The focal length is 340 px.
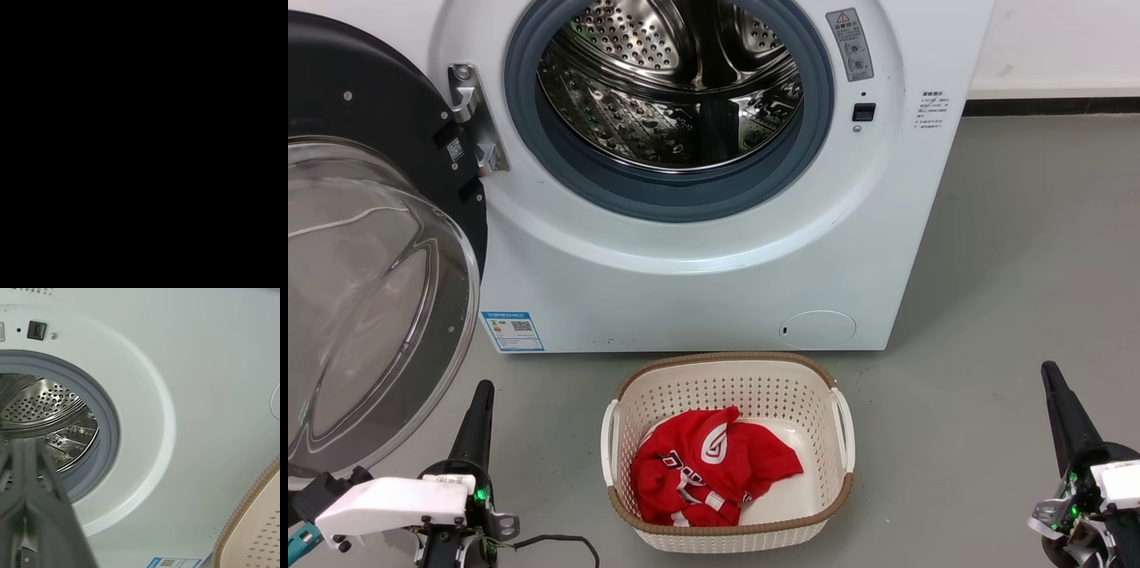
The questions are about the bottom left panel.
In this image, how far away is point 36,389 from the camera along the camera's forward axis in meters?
0.897

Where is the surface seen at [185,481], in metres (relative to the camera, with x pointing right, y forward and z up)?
(0.072, 0.638, -0.092)

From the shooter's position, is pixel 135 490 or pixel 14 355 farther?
pixel 135 490

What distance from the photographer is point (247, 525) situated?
1.945 feet

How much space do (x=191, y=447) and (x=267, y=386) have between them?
132 mm

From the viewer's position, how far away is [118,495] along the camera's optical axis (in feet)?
2.119

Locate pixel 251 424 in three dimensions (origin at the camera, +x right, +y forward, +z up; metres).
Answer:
(0.160, 0.592, 0.005)

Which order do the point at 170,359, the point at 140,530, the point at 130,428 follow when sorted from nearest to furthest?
the point at 170,359
the point at 130,428
the point at 140,530

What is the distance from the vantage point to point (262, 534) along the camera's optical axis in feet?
1.984

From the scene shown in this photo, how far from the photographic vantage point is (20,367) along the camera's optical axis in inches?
17.30

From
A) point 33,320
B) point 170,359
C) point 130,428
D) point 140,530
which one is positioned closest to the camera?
point 33,320

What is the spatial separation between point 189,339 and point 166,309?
53 millimetres

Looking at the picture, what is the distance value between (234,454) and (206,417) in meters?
0.102

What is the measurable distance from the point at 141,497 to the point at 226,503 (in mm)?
163

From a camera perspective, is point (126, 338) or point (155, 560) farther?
point (155, 560)

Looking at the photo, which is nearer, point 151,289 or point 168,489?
point 151,289

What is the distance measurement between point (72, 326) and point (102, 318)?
0.137 feet

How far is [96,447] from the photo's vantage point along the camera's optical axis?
23.85 inches

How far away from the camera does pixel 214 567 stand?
59.9cm

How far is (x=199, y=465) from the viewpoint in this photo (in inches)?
24.47

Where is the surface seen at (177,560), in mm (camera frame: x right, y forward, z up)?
(78, 802, -289)

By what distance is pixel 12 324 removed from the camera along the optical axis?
40.5 centimetres

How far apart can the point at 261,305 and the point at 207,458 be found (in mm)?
245
